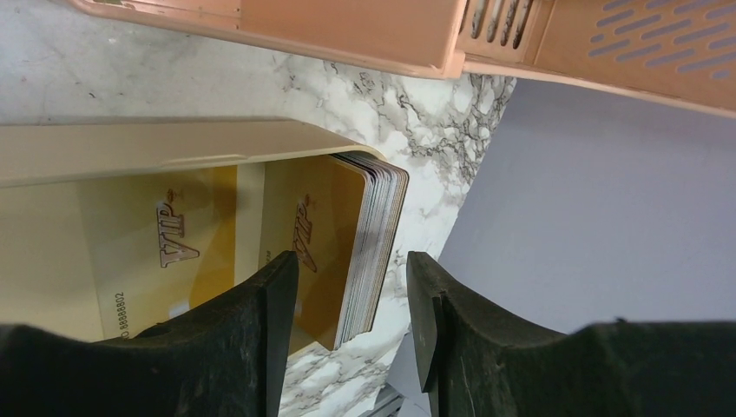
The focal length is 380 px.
hand lateral shift for the beige tray at [647, 49]:
Right: 8.0 inches.
the beige tray at [647, 49] depth (from camera):
10.2 inches.
